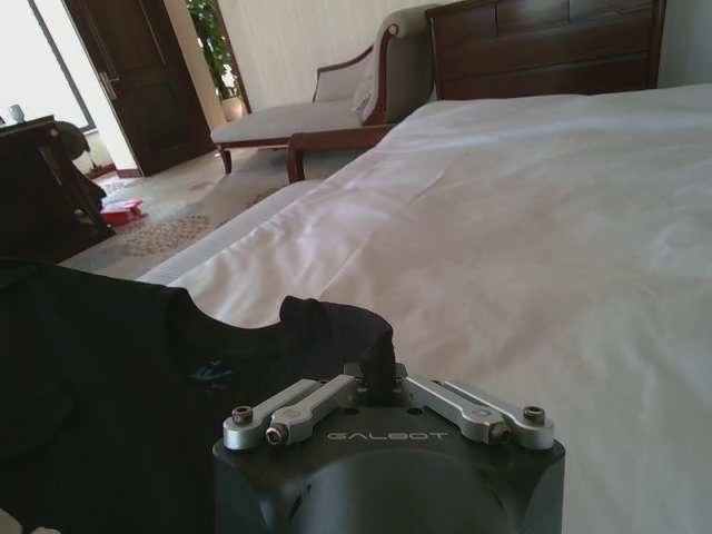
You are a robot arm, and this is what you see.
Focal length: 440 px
Question: Do you think the point at 166,60 or the point at 32,129 is closer to the camera?
Answer: The point at 32,129.

Question: Do you think the point at 302,96 or the point at 563,388 is closer to the camera?
Answer: The point at 563,388.

Question: Do you think the point at 432,70 or the point at 89,19 is closer to the camera?
Answer: The point at 432,70.

Question: Guess how far the point at 437,26 is from the lens.
Answer: 251 cm.

